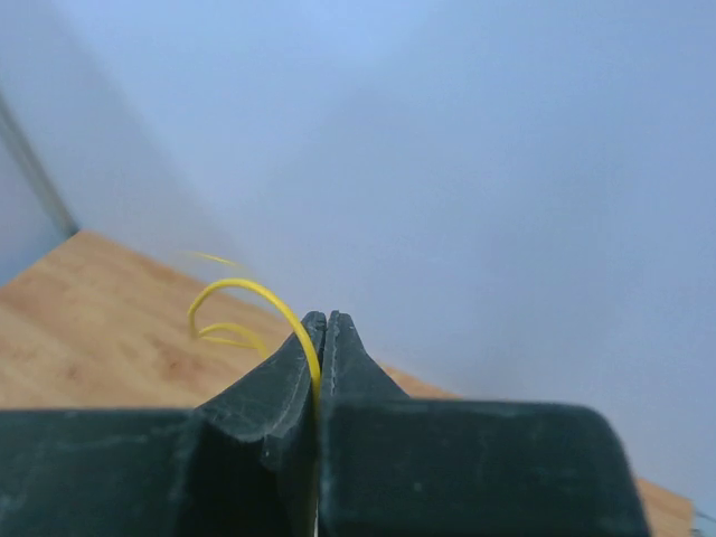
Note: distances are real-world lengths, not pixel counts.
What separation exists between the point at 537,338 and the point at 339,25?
0.369 m

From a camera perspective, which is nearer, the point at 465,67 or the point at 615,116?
the point at 615,116

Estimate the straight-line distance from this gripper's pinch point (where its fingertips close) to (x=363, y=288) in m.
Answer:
0.470

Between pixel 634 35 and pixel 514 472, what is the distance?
14.14 inches

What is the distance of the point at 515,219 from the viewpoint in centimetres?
44.0

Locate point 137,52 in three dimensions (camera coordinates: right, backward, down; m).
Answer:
(-0.259, -0.550, -0.254)

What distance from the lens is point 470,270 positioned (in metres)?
0.507

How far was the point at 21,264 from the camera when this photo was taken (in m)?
0.927

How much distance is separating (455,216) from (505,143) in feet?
0.308

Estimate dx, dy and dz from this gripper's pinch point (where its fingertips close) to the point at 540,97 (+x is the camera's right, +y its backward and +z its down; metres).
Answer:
(0.147, -0.211, -0.144)

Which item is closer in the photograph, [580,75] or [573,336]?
[580,75]

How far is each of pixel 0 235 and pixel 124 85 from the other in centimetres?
49.7

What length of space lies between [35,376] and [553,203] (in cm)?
76.6

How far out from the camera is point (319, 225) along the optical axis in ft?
1.919

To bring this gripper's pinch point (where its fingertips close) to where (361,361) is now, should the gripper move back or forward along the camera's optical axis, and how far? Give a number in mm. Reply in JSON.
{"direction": "back", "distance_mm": 49}

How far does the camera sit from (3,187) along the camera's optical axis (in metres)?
0.855

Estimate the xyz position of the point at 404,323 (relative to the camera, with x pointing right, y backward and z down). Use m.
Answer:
(0.060, -0.624, 0.071)

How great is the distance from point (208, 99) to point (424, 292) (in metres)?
0.334

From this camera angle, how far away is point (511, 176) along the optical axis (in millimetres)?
414

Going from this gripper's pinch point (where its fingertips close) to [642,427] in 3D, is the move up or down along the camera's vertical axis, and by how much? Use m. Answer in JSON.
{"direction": "down", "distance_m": 0.156}

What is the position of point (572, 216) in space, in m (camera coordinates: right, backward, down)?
(0.181, -0.409, -0.044)

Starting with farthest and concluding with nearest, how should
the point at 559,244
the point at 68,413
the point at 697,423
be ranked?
1. the point at 697,423
2. the point at 559,244
3. the point at 68,413

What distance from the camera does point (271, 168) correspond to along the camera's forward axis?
0.561 meters

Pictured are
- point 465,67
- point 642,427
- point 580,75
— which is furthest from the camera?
point 642,427

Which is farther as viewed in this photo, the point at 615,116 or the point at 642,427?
the point at 642,427

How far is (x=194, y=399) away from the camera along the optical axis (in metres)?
0.683

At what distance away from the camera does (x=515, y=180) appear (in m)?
0.414
